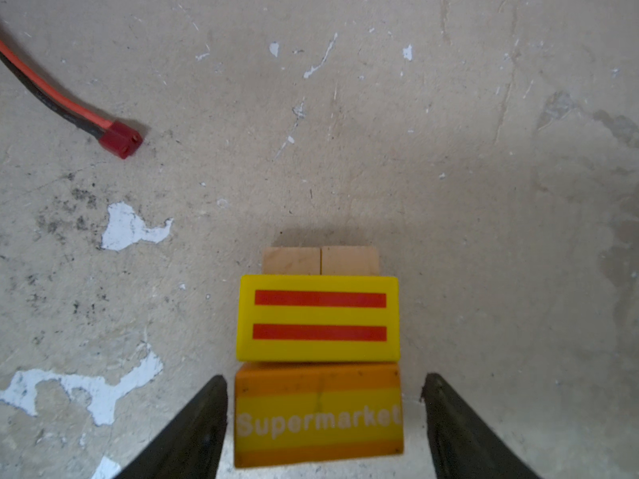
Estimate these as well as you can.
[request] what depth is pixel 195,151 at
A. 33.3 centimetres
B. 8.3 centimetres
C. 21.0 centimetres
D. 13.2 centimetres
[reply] D.
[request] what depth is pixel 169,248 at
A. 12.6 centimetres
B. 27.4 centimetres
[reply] A.
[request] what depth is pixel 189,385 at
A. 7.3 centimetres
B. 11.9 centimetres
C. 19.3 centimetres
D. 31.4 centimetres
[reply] B.
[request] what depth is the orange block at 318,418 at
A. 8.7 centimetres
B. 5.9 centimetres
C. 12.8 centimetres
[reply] A.
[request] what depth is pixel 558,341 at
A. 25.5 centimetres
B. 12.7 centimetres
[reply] B.
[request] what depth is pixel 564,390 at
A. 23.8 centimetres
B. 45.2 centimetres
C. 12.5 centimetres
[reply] C.
